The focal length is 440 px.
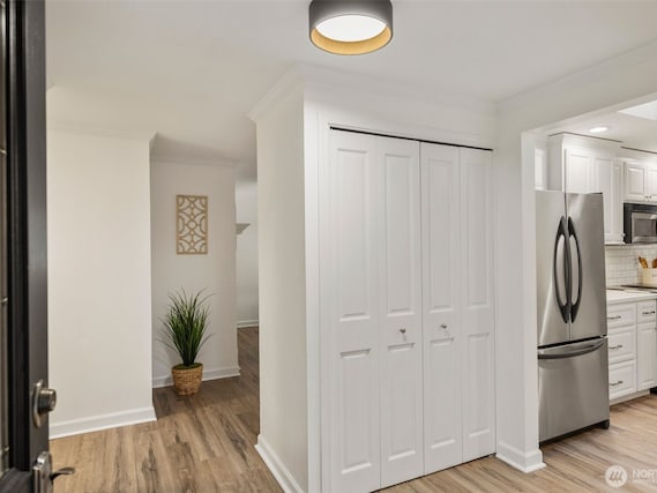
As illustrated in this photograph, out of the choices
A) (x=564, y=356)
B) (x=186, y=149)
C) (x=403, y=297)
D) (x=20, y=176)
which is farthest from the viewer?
(x=186, y=149)

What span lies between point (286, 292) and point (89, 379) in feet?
6.75

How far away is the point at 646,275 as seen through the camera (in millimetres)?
4786

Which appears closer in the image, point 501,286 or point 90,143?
point 501,286

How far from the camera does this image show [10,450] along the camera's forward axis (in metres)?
0.86

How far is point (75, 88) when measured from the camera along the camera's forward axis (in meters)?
2.67

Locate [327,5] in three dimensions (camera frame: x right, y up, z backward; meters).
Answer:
(0.00, 0.90, -1.65)

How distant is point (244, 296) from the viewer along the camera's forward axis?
8836 millimetres

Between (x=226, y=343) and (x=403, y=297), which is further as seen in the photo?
(x=226, y=343)

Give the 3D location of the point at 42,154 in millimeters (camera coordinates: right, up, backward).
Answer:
(-632, 204, -1001)

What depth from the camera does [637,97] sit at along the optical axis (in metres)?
2.19

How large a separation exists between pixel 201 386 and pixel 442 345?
2907 millimetres

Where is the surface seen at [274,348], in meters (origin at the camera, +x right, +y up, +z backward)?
(-0.34, -0.65, -2.84)

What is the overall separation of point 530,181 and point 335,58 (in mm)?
1495

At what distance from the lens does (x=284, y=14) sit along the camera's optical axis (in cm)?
182

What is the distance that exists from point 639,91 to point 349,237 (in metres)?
1.64

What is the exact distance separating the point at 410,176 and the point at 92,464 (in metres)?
2.80

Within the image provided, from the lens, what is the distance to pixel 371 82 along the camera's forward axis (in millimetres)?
2507

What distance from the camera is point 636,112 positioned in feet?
10.9

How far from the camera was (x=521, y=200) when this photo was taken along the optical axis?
9.17 feet

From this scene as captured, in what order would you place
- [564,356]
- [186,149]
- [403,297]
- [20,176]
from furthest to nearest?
[186,149], [564,356], [403,297], [20,176]

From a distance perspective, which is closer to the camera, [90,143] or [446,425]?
[446,425]

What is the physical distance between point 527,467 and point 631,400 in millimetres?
1940
